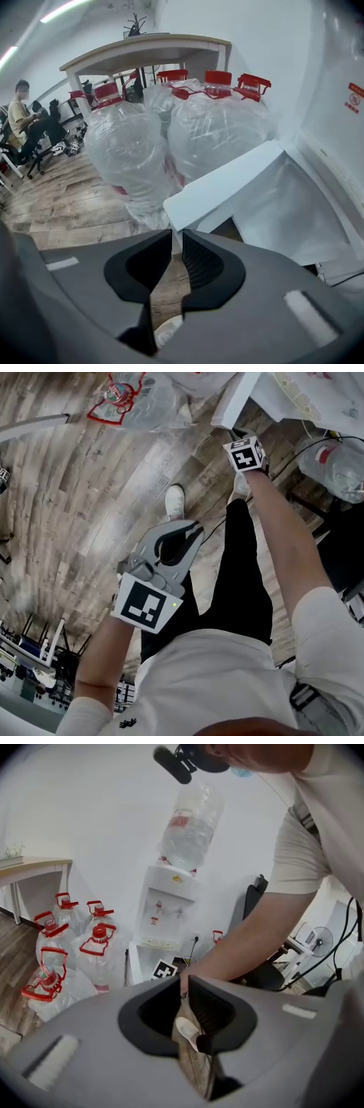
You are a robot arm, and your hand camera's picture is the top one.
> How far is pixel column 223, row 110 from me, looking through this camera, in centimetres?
Around 17.9 cm
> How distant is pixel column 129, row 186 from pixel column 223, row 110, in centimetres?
Around 31.3 cm
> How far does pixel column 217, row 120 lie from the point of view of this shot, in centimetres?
Around 18.9 cm
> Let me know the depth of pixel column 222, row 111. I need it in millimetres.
Around 180 mm
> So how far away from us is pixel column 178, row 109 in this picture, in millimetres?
Around 216 mm
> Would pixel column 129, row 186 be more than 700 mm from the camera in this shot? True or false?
False
